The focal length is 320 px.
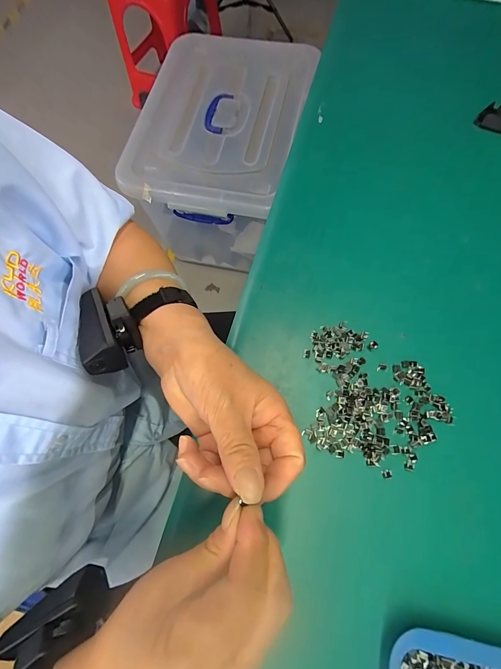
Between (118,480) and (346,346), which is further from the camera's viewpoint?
(118,480)

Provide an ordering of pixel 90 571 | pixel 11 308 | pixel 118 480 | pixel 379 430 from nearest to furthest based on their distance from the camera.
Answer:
pixel 11 308 → pixel 90 571 → pixel 379 430 → pixel 118 480

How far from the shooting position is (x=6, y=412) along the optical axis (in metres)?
0.187

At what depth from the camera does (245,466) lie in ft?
0.616

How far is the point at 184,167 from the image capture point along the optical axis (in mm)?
878

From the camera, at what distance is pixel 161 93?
1001 millimetres

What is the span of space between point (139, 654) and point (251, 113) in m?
1.122

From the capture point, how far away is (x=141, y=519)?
16.05 inches

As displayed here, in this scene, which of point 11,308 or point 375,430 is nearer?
point 11,308

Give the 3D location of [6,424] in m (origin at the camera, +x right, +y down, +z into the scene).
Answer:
(-0.140, 0.051, 0.186)

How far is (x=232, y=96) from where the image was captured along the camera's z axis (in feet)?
3.162

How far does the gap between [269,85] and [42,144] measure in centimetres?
96.9

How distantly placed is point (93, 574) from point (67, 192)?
28.7cm

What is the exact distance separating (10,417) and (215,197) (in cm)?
75.6

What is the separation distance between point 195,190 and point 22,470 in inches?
30.27

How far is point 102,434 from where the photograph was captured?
11.42 inches

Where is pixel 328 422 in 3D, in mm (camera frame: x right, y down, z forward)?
(69, 79, 289)

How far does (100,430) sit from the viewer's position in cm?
28.4

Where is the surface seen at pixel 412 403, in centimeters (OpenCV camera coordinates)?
(14.7, 6.2, 29.3)

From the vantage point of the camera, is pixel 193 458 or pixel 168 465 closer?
pixel 193 458

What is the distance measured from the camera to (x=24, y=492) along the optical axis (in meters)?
0.214

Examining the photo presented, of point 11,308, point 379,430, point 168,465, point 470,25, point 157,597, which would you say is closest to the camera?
point 157,597

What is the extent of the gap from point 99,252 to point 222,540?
251 mm
